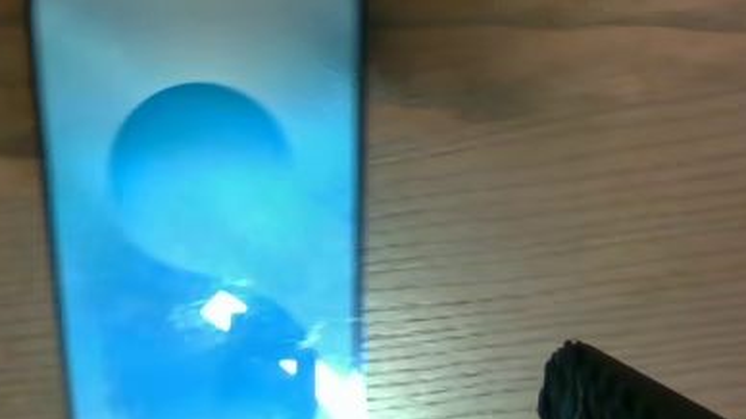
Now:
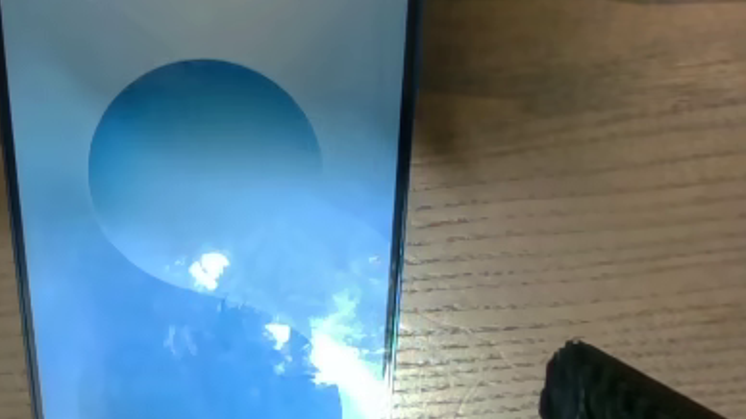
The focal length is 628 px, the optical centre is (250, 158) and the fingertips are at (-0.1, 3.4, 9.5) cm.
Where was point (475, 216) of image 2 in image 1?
[426, 206]
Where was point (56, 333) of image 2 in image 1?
[84, 313]
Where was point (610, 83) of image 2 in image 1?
[527, 94]
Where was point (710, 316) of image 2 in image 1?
[632, 288]
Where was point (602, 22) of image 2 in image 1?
[516, 45]
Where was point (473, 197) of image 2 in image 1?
[423, 190]
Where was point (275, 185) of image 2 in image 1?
[258, 184]
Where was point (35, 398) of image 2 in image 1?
[65, 374]
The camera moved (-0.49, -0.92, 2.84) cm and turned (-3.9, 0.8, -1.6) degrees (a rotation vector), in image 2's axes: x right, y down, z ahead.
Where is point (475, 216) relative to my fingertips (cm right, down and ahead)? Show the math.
Match in image 1: (426, 206)
Lens distortion: small
Corrected for the turn = (426, 206) rotated by (3.9, -0.8, 1.6) degrees = (415, 168)
Disparity in x = 415 − 475 = -60 px
Pixels from centre = 415 − 250 = 165 px
Depth = (focal length × move right − pixels from centre × move ahead) ÷ disparity = (628 × (-0.49) − 165 × 2.84) ÷ (-60) = (-307.72 − 468.6) ÷ (-60) = -776.32 ÷ (-60) = 12.9 cm
Right of the camera = (x − centre x) × depth ÷ focal length = (475 − 250) × 12.9 ÷ 628 = 4.6 cm
Down from the camera = (y − centre y) × depth ÷ focal length = (216 − 158) × 12.9 ÷ 628 = 1.2 cm
Offset = (right, down, depth) − fingertips = (4.6, 1.2, 12.9) − (-0.1, 3.4, 9.5) = (4.7, -2.2, 3.4) cm
Is that point where the fingertips would close? no
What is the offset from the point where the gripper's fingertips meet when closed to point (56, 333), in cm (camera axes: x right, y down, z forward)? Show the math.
Match in image 1: (84, 313)
Lens distortion: small
Corrected for the turn = (84, 313) rotated by (3.9, -0.8, 1.6) degrees = (73, 264)
Disparity in y = 264 − 333 = -69 px
Pixels from centre = 264 − 158 = 106 px
Depth = (focal length × move down − pixels from centre × move ahead) ÷ disparity = (628 × (-0.92) − 106 × 2.84) ÷ (-69) = (-577.76 − 301.04) ÷ (-69) = -878.8 ÷ (-69) = 12.7 cm
Right of the camera = (x − centre x) × depth ÷ focal length = (56 − 250) × 12.7 ÷ 628 = -3.9 cm
Down from the camera = (y − centre y) × depth ÷ focal length = (333 − 158) × 12.7 ÷ 628 = 3.5 cm
Offset = (right, down, depth) − fingertips = (-3.9, 3.5, 12.7) − (-0.1, 3.4, 9.5) = (-3.8, 0.1, 3.2) cm
Is that point where the fingertips would close? no
